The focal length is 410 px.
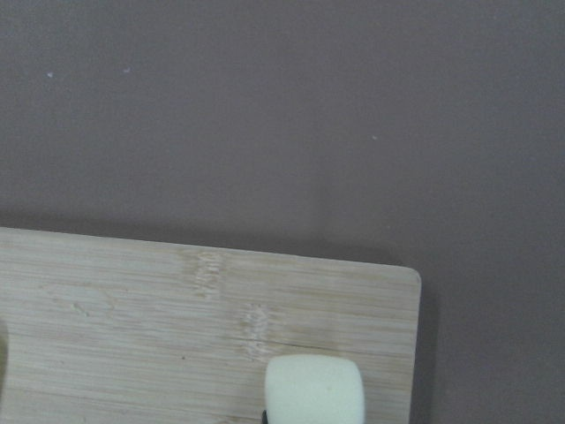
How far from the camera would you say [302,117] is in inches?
7.18

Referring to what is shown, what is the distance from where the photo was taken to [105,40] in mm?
188

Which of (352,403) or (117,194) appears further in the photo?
(117,194)

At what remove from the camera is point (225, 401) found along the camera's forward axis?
0.535 feet

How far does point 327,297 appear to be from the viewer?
6.43 inches

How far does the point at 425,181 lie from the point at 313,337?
0.082 meters

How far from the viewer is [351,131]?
181mm

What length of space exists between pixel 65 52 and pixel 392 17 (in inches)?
5.88

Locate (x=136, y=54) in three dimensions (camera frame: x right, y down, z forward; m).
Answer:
(-0.067, -0.073, 0.187)

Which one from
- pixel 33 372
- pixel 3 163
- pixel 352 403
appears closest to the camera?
pixel 352 403

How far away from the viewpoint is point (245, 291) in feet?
0.539

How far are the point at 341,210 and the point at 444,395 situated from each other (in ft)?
0.298

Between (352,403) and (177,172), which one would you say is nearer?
(352,403)

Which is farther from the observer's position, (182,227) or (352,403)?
(182,227)

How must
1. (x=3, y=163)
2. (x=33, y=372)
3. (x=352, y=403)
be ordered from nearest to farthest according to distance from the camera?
(x=352, y=403), (x=33, y=372), (x=3, y=163)

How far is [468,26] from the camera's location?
0.588ft

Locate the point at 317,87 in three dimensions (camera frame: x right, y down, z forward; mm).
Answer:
(15, -56, 182)

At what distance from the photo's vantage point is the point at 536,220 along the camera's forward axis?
0.579ft

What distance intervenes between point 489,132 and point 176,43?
5.70 inches

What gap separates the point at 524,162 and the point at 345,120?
0.261 ft

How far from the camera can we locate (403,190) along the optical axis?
180mm

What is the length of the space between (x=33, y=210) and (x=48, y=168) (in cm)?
2.1

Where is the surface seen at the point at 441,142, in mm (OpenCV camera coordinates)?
(70, -31, 179)
